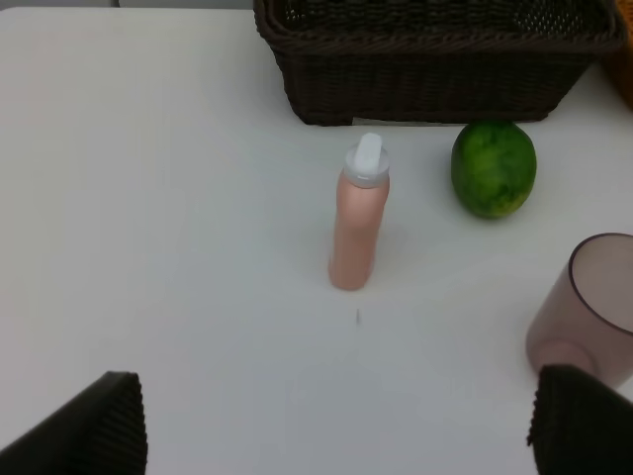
depth of the pink bottle at [357, 224]
(Unit: m) Approximately 0.371 m.
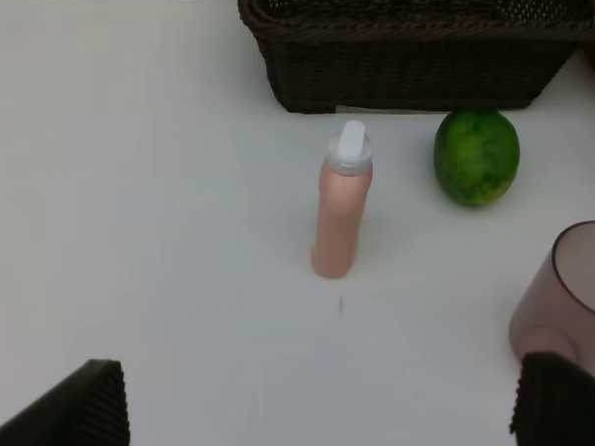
depth of the green fruit at [476, 156]
(Unit: m) Approximately 0.441 m.
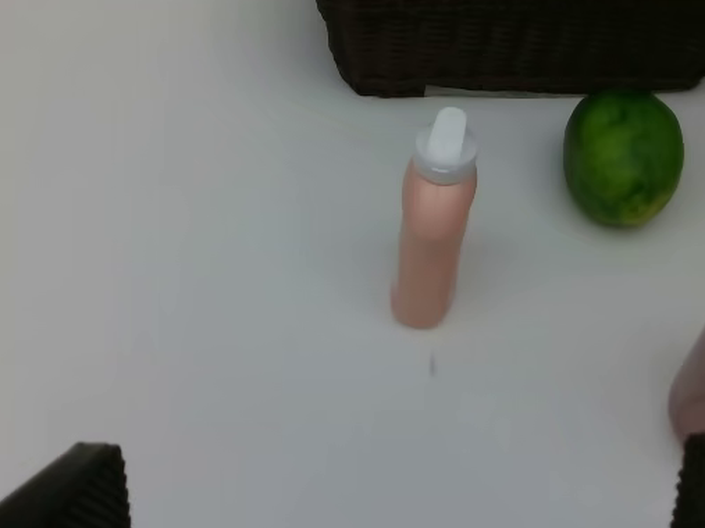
depth of the green fruit at [622, 156]
(Unit: m) Approximately 0.438 m.
